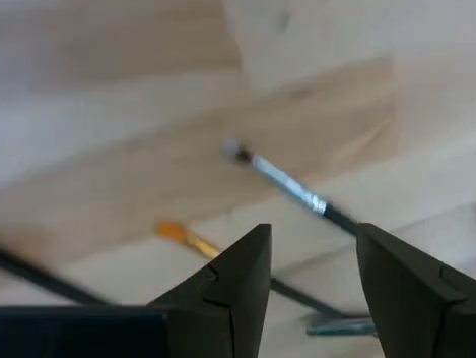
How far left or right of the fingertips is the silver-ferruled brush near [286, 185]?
Left by 0.4 inches.

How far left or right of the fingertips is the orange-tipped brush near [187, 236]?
Left by 2.1 inches.

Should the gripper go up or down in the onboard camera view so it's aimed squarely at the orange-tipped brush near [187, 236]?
Down.

